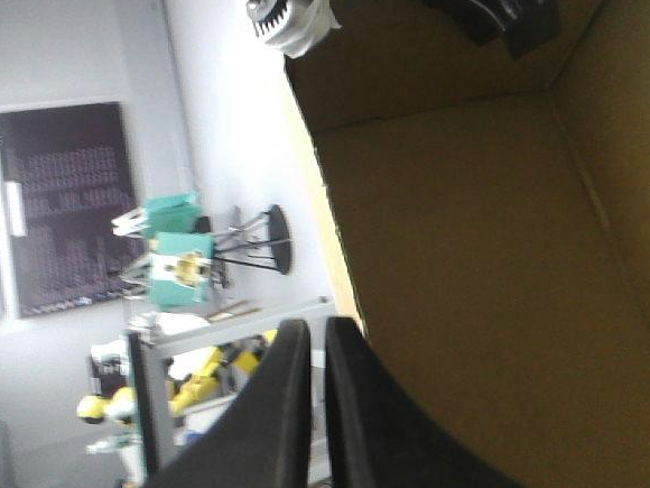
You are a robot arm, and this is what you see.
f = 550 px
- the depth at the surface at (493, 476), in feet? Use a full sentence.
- From the look of it, the surface at (493, 476) is 0.2 feet from the camera.
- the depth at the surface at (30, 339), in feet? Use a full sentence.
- From the look of it, the surface at (30, 339) is 14.7 feet from the camera.
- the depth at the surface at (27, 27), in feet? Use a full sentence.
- From the look of it, the surface at (27, 27) is 14.7 feet from the camera.
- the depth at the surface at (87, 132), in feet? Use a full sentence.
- From the look of it, the surface at (87, 132) is 15.7 feet from the camera.
